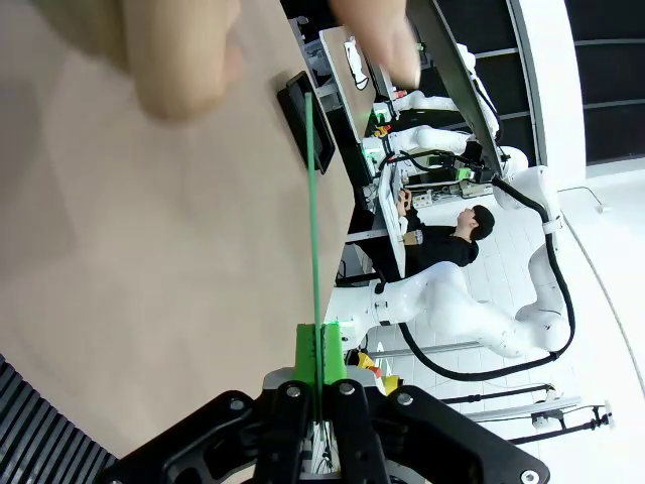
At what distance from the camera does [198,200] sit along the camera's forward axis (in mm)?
379

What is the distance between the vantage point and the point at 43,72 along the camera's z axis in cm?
20.3

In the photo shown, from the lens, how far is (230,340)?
0.389 meters

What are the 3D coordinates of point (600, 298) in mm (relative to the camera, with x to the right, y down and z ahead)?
(2134, 395, 2211)

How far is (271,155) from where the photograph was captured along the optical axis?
563 millimetres

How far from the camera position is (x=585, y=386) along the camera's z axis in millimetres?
1790

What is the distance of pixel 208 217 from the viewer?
0.393 metres

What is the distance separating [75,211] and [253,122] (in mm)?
343

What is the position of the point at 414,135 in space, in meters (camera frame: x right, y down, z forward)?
(0.479, -0.579, 1.793)

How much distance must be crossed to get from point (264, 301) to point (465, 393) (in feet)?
6.675

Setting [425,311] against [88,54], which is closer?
[88,54]

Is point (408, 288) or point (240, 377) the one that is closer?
point (240, 377)

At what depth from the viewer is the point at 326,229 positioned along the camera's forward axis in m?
0.736

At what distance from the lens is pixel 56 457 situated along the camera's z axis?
0.153 m

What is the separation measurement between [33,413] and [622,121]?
4.567 metres

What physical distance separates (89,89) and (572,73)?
3.942m

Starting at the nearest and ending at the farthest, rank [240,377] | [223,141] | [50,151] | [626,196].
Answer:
[50,151], [240,377], [223,141], [626,196]

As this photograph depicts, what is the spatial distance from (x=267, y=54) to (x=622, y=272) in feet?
10.212

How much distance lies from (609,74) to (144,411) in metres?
4.283

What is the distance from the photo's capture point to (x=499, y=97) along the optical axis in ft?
10.412

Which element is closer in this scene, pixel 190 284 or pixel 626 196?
pixel 190 284

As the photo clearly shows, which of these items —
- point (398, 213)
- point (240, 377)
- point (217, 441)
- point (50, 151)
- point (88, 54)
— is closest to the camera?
point (217, 441)

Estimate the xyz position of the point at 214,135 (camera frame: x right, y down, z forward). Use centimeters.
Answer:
(-13.4, -13.8, 42.5)
